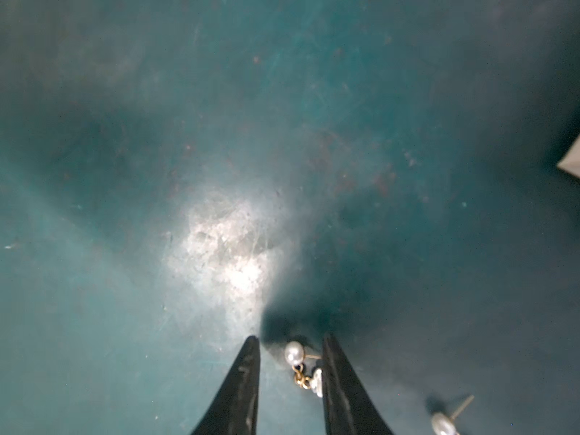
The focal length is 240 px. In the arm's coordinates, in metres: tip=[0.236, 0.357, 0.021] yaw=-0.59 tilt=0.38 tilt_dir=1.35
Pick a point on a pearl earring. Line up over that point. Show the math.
Pearl earring: pixel (294, 352)
Spot straight below the gripper: (294, 338)
Offset right in the picture ≈ 0.001 m
Offset up in the picture ≈ -0.004 m
Picture right, in the arm's axes = (cos(yaw), sin(yaw)) = (cos(-0.59), sin(-0.59)) = (0.831, -0.556)
Picture up, in the arm's axes = (-sin(yaw), cos(yaw)) = (0.556, 0.831)
Move = offset right · picture right + offset up · picture up = 0.001 · (0.831, -0.556) + (-0.004) · (0.556, 0.831) = (-0.001, -0.004) m
New position = tip + move = (0.236, 0.357) + (-0.001, -0.004) = (0.235, 0.353) m
Distance to move = √((-0.001)² + (-0.004)²) = 0.004 m
Lined up before moving (within 0.02 m)? 0.004 < 0.02, so yes
